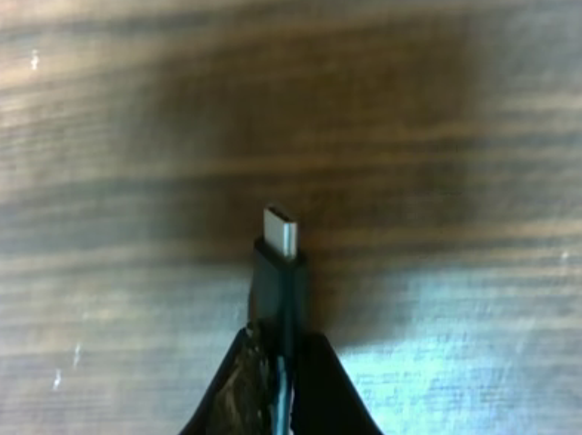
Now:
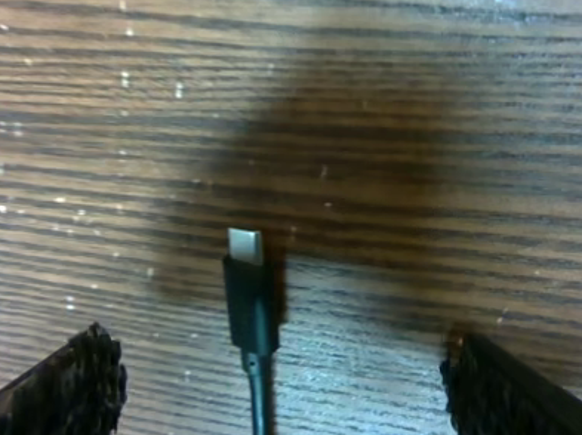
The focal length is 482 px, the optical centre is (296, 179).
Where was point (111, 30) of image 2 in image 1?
out of view
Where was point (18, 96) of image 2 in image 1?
out of view
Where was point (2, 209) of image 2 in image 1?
out of view
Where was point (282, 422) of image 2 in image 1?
out of view
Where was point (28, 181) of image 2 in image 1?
out of view
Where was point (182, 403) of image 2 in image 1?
out of view
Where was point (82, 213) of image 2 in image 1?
out of view
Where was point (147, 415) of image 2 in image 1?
out of view
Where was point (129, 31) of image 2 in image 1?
out of view
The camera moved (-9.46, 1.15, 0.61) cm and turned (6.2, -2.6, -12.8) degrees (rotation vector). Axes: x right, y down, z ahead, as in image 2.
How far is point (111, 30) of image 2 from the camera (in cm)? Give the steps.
In image 1: out of view, so can't triangulate
Depth ≈ 10.3 cm
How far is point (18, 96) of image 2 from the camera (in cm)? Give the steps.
In image 1: out of view, so can't triangulate
Depth ≈ 11.1 cm
